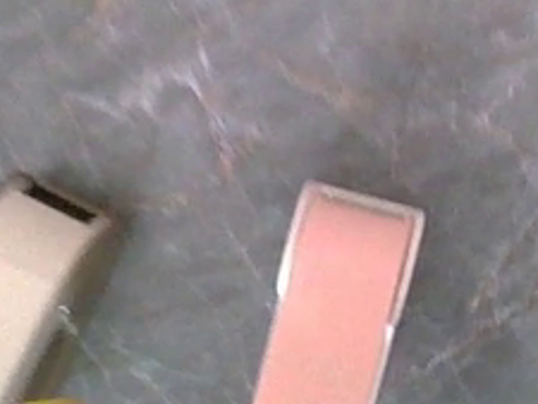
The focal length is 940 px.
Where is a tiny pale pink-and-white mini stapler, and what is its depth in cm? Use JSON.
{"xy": [352, 245], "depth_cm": 19.1}
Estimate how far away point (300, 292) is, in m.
0.189
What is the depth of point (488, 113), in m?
0.218
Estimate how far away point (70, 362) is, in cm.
22.5
